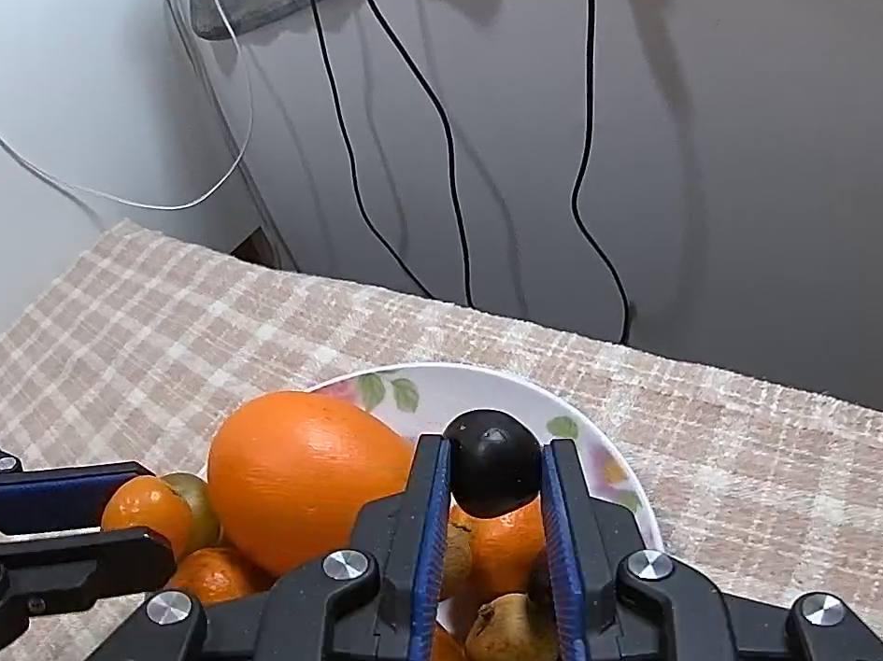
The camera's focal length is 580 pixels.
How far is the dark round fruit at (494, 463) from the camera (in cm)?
13.1
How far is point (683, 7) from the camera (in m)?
0.290
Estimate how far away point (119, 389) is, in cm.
30.1
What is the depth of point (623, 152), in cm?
38.4
